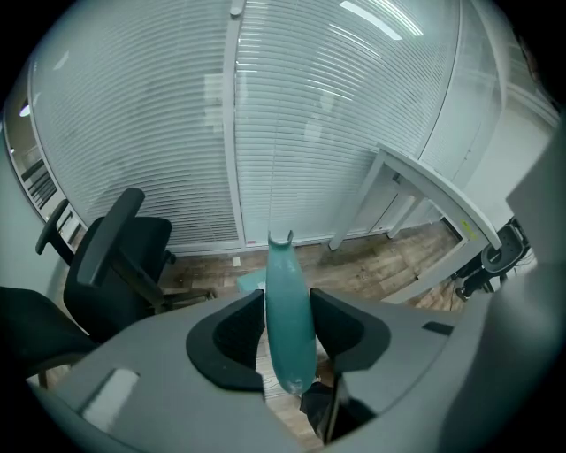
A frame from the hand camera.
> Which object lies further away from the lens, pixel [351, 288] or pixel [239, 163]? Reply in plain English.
Of pixel [351, 288] and pixel [239, 163], the more distant from the viewpoint is pixel [351, 288].
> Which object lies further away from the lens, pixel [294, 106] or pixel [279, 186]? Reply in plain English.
Of pixel [294, 106] and pixel [279, 186], the more distant from the viewpoint is pixel [279, 186].
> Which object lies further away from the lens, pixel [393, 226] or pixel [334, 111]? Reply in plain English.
Of pixel [393, 226] and pixel [334, 111], the more distant from the viewpoint is pixel [393, 226].
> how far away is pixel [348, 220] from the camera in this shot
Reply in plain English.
Pixel [348, 220] is at a depth of 76.6 cm.
